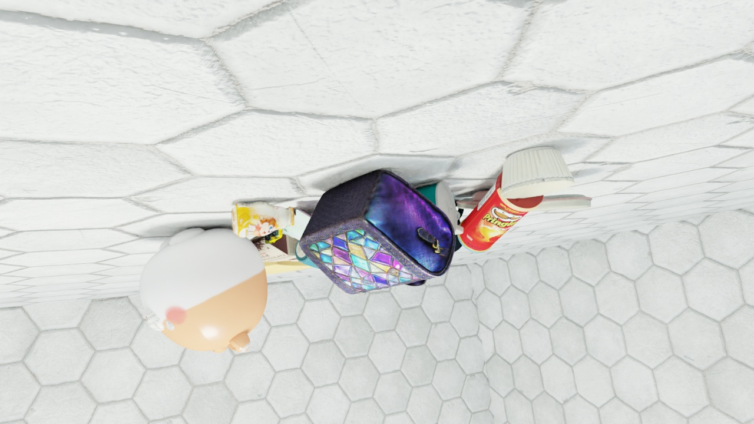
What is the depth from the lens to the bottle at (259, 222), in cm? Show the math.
Opposite edges: (232, 221), (294, 216)
Physical size across the view ≈ 11.2 cm
Size in the image = √((294 - 232)² + (221 - 216)²) = 62 px
Focal length ≈ 540 px
Distance from the camera = focal length × physical size / size in the image = 540 × 11.2 / 62 = 97.5 cm
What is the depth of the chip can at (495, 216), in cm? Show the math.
Opposite edges: (458, 242), (543, 196)
Physical size across the view ≈ 18.4 cm
Size in the image = √((543 - 458)² + (242 - 196)²) = 97 px
Distance from the camera = focal length × physical size / size in the image = 540 × 18.4 / 97 = 102.4 cm
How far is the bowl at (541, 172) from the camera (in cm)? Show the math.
Opposite edges: (501, 176), (572, 176)
Physical size across the view ≈ 11.6 cm
Size in the image = 572 - 501 = 71 px
Distance from the camera = focal length × physical size / size in the image = 540 × 11.6 / 71 = 88.2 cm
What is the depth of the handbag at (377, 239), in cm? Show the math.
Opposite edges: (299, 239), (456, 239)
Physical size across the view ≈ 26.5 cm
Size in the image = 456 - 299 = 157 px
Distance from the camera = focal length × physical size / size in the image = 540 × 26.5 / 157 = 91.1 cm
